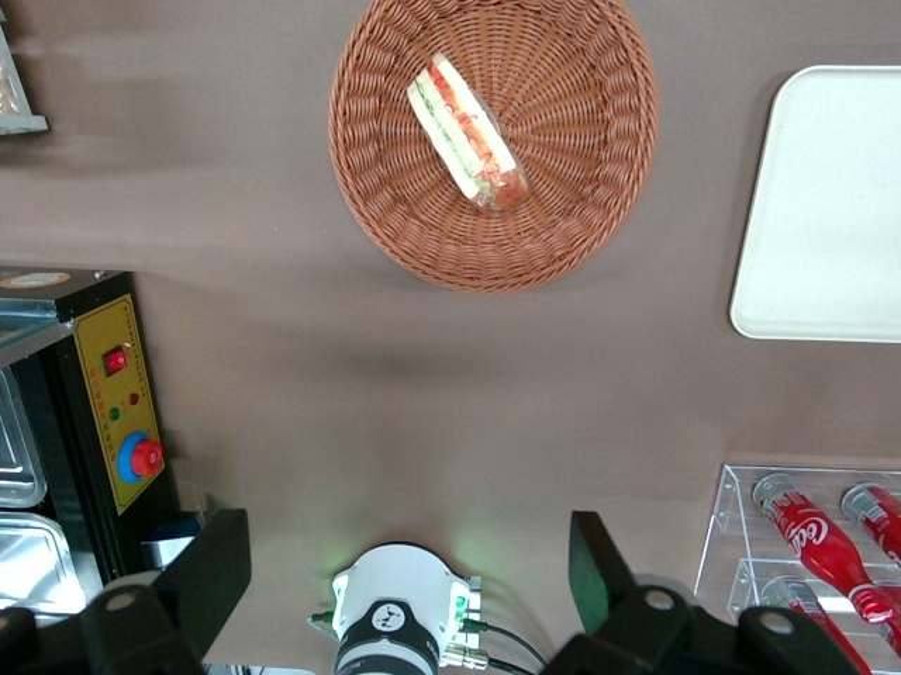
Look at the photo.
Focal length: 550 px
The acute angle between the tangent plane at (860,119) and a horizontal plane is 0 degrees.
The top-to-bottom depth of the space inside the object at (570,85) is 46 millimetres.
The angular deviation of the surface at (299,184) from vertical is 90 degrees.
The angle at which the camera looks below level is 69 degrees.
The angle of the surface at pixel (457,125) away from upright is 47 degrees.
